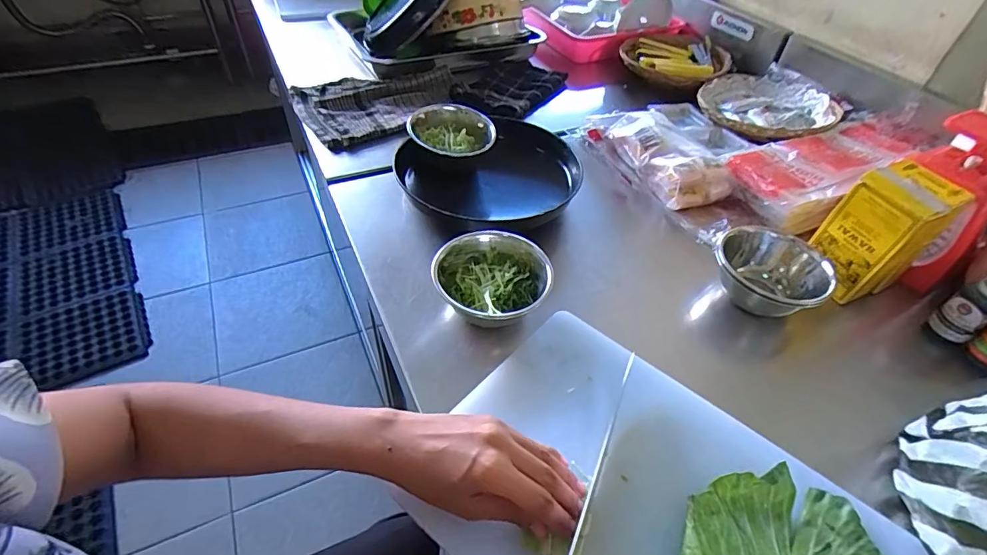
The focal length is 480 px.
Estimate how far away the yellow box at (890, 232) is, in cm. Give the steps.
Endpoints: (949, 181), (832, 299)
Actual size ≈ 17.0 cm
Size in the image = √((949 - 832)² + (299 - 181)²) = 166 px
Depth = focal length × actual size / size in the image = 480 × 17.0 / 166 = 49.2 cm
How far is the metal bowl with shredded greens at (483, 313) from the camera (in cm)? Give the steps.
Endpoints: (430, 276), (553, 276)
Actual size ≈ 12.0 cm
Size in the image = 553 - 430 = 123 px
Depth = focal length × actual size / size in the image = 480 × 12.0 / 123 = 46.8 cm
